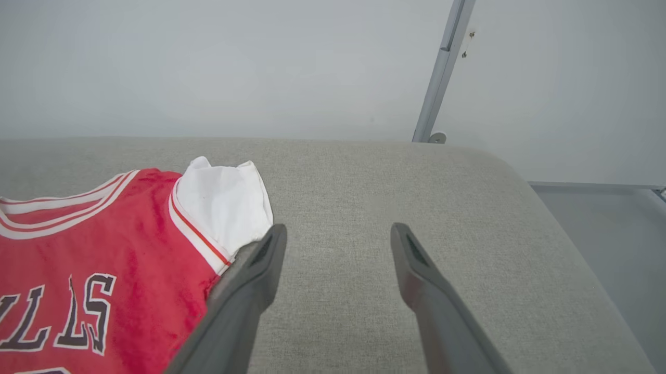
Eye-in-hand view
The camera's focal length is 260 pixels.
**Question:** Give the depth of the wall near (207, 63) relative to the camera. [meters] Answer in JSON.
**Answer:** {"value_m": 0.452}

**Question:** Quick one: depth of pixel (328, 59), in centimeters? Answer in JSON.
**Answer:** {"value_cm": 46.8}

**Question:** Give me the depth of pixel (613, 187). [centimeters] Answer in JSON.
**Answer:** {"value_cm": 81.5}

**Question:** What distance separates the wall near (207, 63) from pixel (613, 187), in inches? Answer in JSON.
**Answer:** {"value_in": 48.8}

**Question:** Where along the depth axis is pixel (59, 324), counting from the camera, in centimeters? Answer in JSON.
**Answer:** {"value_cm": 19.2}

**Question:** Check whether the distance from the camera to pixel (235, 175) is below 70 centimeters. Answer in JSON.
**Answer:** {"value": true}

